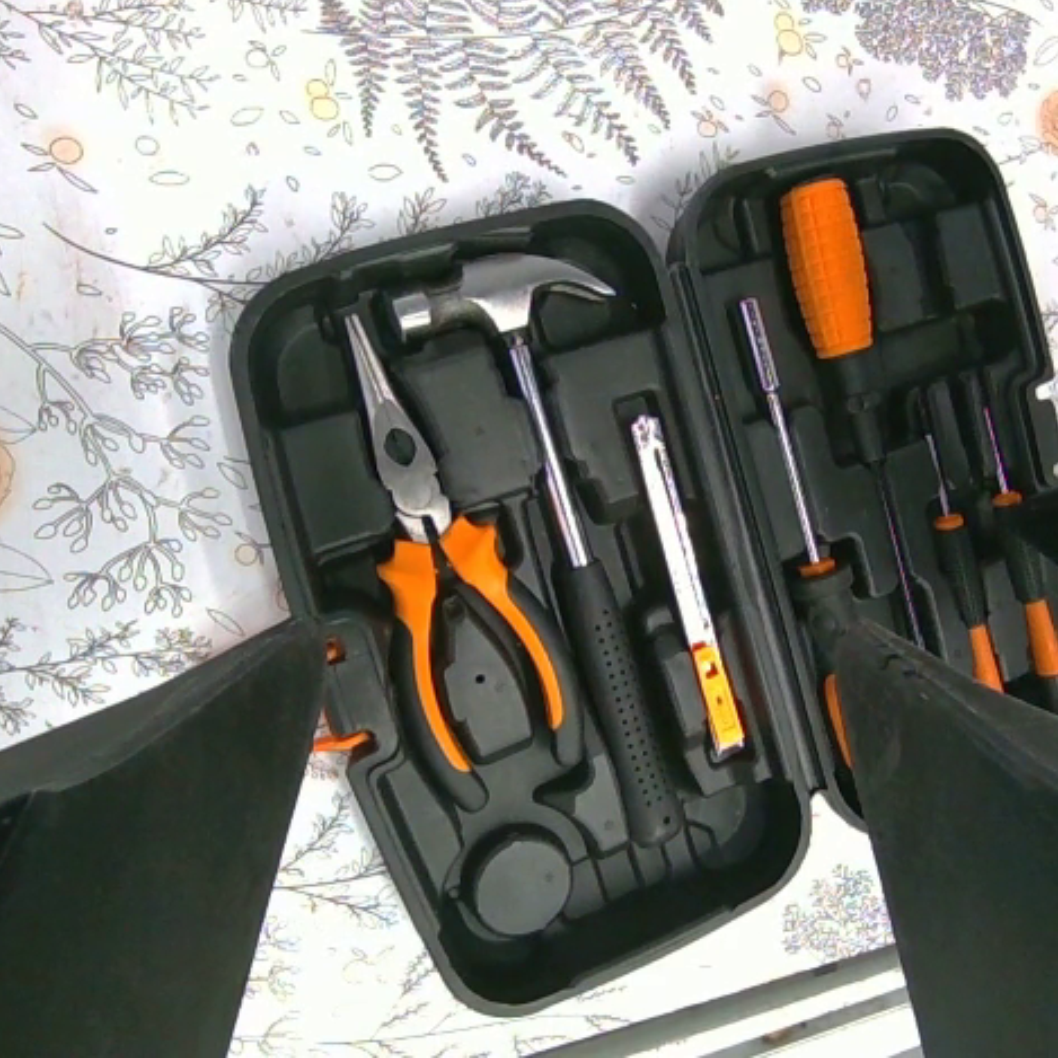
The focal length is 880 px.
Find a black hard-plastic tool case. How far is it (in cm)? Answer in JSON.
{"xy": [662, 348], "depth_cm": 29.9}
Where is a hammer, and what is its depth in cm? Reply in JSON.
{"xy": [495, 289], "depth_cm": 28.1}
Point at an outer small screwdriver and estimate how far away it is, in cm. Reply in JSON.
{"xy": [1027, 571], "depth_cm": 35.7}
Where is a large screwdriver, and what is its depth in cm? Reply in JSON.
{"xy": [822, 233], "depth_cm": 31.3}
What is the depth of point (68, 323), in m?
0.26
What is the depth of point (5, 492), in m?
0.26
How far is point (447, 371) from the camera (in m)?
0.28
